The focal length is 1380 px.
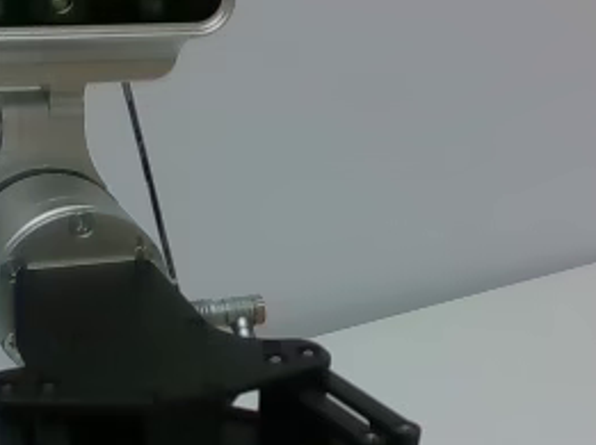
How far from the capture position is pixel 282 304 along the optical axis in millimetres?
893

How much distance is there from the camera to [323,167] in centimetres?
88.0

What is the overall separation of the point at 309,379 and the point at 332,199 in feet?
1.658

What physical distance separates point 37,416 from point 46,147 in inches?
5.41

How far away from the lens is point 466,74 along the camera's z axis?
0.885m

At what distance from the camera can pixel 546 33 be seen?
0.888m

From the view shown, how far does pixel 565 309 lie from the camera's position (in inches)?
32.99

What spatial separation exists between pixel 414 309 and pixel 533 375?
0.175 metres

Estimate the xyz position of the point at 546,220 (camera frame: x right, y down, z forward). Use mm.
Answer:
(159, -1, 913)

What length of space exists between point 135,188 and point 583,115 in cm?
28.5

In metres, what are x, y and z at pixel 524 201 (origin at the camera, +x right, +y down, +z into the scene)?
(0.144, -0.012, 0.908)

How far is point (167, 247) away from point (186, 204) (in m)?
0.030

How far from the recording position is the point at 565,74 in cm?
89.5

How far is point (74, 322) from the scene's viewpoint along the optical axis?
38.4 centimetres

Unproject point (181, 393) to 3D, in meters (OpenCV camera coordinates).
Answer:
(-0.030, 0.045, 0.359)

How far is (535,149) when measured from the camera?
2.958 ft

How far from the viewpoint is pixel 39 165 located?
1.516 feet

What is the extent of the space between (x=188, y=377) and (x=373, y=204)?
1.750ft
